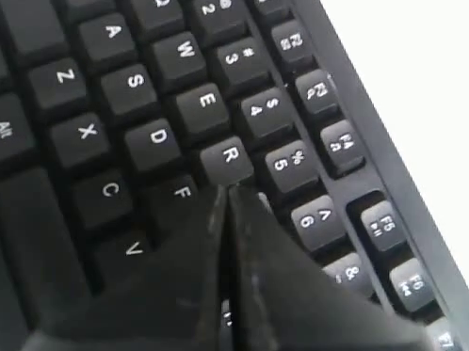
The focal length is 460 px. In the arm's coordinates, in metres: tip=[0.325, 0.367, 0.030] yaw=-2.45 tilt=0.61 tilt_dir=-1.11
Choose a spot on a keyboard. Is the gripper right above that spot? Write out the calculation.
Keyboard: pixel (123, 60)
Going straight down, the gripper lands at: (213, 240)
Gap right in the picture ~ -0.031 m
Gap up in the picture ~ 0.055 m
Picture right, in the arm's axes = (cos(yaw), sin(yaw)) = (cos(-2.45), sin(-2.45)) = (-0.770, -0.638)
Picture up, in the arm's axes = (-sin(yaw), cos(yaw)) = (0.638, -0.770)
Move = gap right * picture right + gap up * picture up = -0.031 * (-0.770, -0.638) + 0.055 * (0.638, -0.770) = (0.059, -0.023) m
New position = tip + move = (0.325, 0.367) + (0.059, -0.023) = (0.384, 0.344) m
Distance to move = sqrt(0.059**2 + (-0.023)**2) = 0.063 m
Lined up (within 0.02 m)? 0.063 >= 0.02, so no
